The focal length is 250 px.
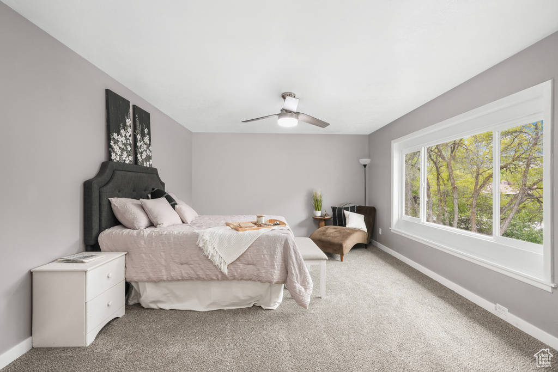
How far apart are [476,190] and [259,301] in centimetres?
282

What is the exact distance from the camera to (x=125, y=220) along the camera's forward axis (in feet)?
8.15

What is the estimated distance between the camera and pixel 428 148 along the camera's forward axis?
12.5 ft

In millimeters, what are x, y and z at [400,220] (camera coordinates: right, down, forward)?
(2139, 606, 4355)

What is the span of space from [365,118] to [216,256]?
10.8 ft

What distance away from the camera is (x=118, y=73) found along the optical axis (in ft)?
8.41

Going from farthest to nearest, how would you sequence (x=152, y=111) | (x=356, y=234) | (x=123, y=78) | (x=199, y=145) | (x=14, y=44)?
(x=199, y=145) > (x=356, y=234) > (x=152, y=111) > (x=123, y=78) > (x=14, y=44)

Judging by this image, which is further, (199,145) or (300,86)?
(199,145)

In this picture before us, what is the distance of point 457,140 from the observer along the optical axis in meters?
3.24

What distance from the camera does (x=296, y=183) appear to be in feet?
17.6

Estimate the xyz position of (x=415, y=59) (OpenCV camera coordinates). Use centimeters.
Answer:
(123, -114, 222)

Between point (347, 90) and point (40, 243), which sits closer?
point (40, 243)

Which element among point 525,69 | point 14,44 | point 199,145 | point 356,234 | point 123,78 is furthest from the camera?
point 199,145

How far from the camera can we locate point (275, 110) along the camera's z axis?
3.75 meters

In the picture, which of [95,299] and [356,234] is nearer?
[95,299]

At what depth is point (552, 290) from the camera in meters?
1.84

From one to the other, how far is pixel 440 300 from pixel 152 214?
10.4ft

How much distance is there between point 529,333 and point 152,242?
3.28m

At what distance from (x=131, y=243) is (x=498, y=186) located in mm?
3724

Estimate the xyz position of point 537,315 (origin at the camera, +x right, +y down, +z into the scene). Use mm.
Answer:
(2043, 1023, 1955)

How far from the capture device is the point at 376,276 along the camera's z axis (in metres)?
3.30

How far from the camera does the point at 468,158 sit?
10.1ft

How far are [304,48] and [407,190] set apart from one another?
324 cm
